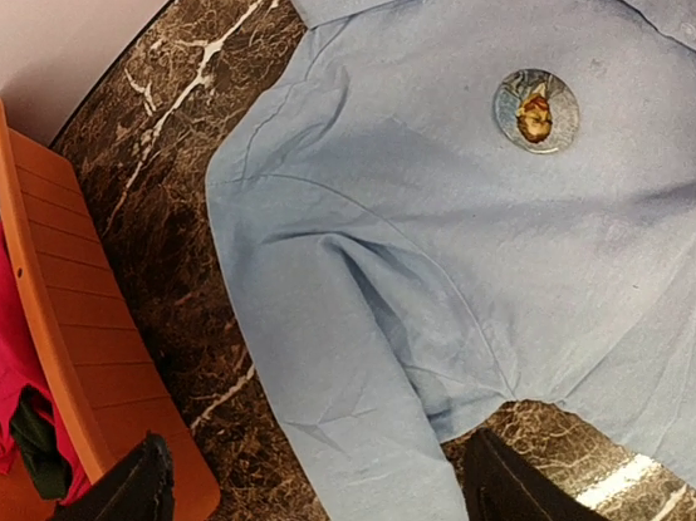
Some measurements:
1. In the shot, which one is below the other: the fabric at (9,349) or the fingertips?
the fingertips
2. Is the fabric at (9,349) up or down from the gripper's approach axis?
down
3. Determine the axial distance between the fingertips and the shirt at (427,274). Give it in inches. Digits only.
4.3
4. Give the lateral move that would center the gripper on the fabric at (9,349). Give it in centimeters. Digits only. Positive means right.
-16.6
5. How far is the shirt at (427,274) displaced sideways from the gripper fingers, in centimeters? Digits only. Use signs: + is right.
5.3
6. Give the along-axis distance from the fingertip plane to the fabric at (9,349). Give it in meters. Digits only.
0.083
